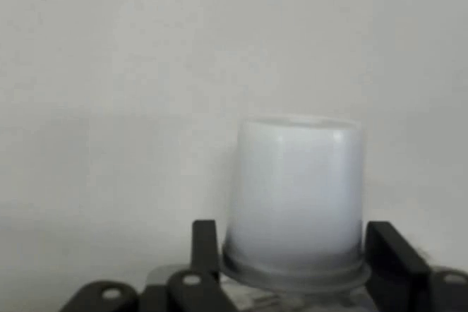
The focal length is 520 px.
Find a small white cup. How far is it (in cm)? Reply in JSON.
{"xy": [294, 231], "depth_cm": 14.9}
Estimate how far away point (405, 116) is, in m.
0.210
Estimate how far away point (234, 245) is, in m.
0.158
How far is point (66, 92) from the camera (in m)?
0.198
